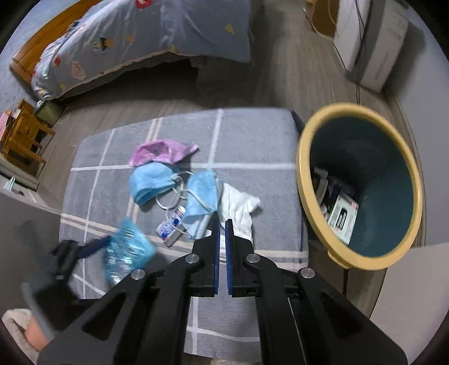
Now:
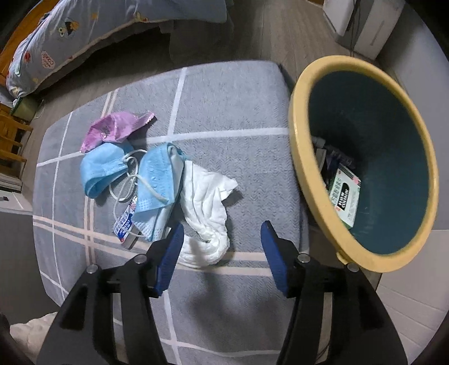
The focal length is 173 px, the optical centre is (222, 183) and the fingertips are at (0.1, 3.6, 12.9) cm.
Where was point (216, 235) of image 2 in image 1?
[244, 235]
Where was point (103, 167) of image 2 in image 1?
[153, 181]
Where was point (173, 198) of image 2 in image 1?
[216, 208]
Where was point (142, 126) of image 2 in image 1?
[189, 154]
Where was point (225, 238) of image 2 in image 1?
[250, 238]
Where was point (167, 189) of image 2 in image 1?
[211, 201]
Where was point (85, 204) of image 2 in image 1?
[128, 209]
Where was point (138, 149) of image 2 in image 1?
[185, 171]
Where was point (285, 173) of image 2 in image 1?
[292, 196]
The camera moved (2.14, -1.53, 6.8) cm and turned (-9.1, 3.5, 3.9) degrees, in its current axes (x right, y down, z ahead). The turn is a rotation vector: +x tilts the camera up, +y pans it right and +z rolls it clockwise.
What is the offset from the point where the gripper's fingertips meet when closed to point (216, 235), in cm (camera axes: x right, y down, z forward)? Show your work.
In image 1: (244, 235)
Lens distortion: small
With the camera's turn undone = (244, 235) rotated by (9.1, -3.5, -3.9) degrees = (235, 205)
Shift in y = 205 - 235 = -30 px
Pixels from centre = 205 - 183 = 22 px
Depth = (focal length * move down - pixels from centre * move ahead) / shift = (173 * (-1.53) - 22 * 6.8) / (-30) = (-264.69 - 149.6) / (-30) = -414.29 / (-30) = 13.8 cm
Right of the camera = (x - centre x) * depth / focal length = (216 - 222) * 13.8 / 173 = -0.5 cm
Down from the camera = (y - centre y) * depth / focal length = (235 - 183) * 13.8 / 173 = 4.1 cm
From the fingertips = (right, down, depth) - fingertips = (-0.5, 4.1, 13.8) - (0.1, 3.6, 12.9) = (-0.6, 0.5, 0.9) cm
Would closing now pinch that exact spot? maybe
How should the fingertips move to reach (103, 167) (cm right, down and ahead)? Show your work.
In image 1: (153, 181)
Lens distortion: too large to triangulate
Estimated depth ~ 17.0 cm
Right of the camera ~ -14.1 cm
Down from the camera ~ -2.0 cm
From the fingertips = (right, down, depth) - fingertips = (-14.1, -2.0, 17.0) - (0.1, 3.6, 12.9) = (-14.2, -5.6, 4.1) cm
Would closing now pinch that exact spot? no
